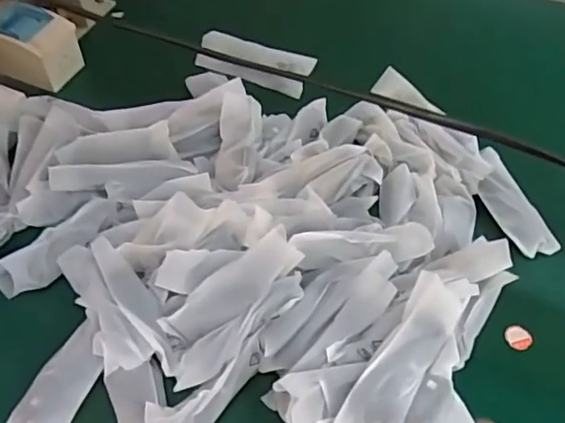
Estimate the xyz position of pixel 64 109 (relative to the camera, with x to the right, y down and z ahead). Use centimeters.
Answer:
(-26.3, -12.3, 69.9)

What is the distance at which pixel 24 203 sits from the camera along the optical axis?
0.61 metres

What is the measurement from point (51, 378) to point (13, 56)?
0.44 metres

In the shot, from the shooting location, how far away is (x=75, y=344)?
53.5 cm

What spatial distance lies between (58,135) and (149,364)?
1.013 ft

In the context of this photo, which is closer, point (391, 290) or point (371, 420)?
point (371, 420)

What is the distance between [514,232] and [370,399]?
0.26 m

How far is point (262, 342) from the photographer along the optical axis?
523 millimetres

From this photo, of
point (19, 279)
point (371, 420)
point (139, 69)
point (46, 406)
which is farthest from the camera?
point (139, 69)

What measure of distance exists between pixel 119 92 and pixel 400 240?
44.0 centimetres

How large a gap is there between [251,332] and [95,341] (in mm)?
143

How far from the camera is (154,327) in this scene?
53.1 cm

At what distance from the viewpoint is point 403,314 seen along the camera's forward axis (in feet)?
1.68

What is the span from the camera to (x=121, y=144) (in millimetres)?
641

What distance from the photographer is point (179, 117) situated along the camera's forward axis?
679 mm

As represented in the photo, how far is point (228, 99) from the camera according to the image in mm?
680

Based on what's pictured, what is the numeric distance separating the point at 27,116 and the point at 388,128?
43.8cm

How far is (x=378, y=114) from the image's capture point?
0.71 meters

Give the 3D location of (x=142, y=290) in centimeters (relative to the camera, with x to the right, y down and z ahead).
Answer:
(-13.5, 7.6, 55.9)

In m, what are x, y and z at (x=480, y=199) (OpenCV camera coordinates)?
(0.218, -0.013, 0.639)

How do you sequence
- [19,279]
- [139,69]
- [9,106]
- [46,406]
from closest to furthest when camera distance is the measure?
[46,406] → [19,279] → [9,106] → [139,69]

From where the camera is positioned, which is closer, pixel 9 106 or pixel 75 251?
pixel 75 251

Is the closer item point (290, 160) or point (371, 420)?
point (371, 420)
